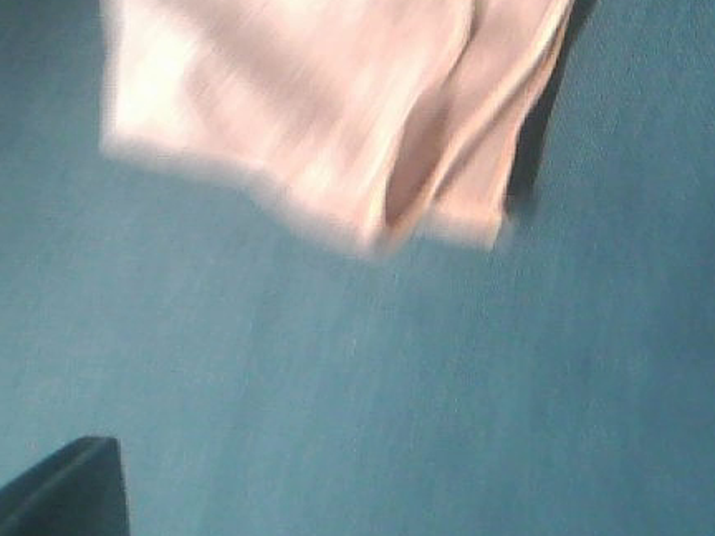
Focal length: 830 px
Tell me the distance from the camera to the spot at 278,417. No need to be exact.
366 millimeters
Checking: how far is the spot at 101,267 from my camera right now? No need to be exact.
401 millimeters
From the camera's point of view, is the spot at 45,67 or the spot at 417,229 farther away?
the spot at 45,67
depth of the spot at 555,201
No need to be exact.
302 millimeters
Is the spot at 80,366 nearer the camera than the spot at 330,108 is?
nope
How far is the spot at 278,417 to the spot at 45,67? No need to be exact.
198 millimeters
